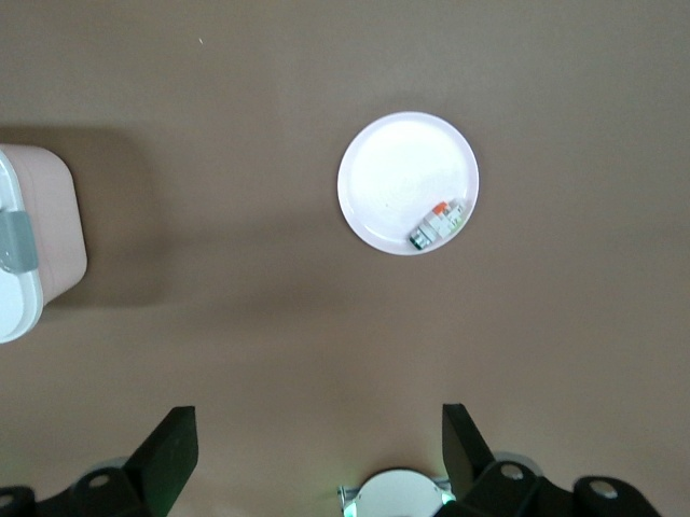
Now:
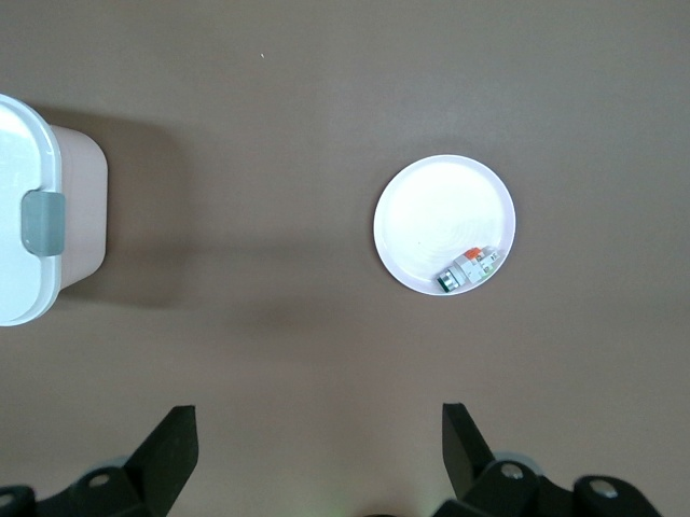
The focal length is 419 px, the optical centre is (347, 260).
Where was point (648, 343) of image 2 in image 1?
[627, 270]
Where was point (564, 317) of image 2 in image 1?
[541, 257]
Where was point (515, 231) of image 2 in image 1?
[479, 179]
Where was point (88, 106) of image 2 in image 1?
[41, 119]
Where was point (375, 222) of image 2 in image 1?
[339, 191]
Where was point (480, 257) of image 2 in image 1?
[447, 211]
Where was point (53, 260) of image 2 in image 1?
[30, 275]
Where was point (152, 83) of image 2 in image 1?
[98, 86]
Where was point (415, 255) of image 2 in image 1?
[385, 218]
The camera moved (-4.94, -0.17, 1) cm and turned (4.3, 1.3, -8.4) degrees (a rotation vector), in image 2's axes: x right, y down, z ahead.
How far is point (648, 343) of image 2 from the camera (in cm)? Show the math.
In image 1: (627, 270)
Lens distortion: small
With the camera's turn undone = (627, 270) rotated by (-4.3, -1.3, 8.4) degrees = (609, 341)
Shift in x = 609 - 648 = -39 px
Pixels from centre = 609 - 347 = 262 px
Depth = (focal length · move right - pixels from centre · move ahead) / shift = (419 · (-4.94) - 262 · 1) / (-39) = (-2069.86 - 262) / (-39) = -2331.86 / (-39) = 59.8 cm
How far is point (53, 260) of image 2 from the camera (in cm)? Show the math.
In image 1: (30, 275)
Lens distortion: small
With the camera's turn undone = (30, 275) rotated by (-4.3, -1.3, 8.4) degrees = (13, 259)
Shift in x = 13 - 53 = -40 px
Pixels from centre = 13 - 347 = -334 px
Depth = (focal length · move right - pixels from centre · move ahead) / shift = (419 · (-4.94) - (-334) · 1) / (-40) = (-2069.86 - (-334)) / (-40) = -1735.86 / (-40) = 43.4 cm
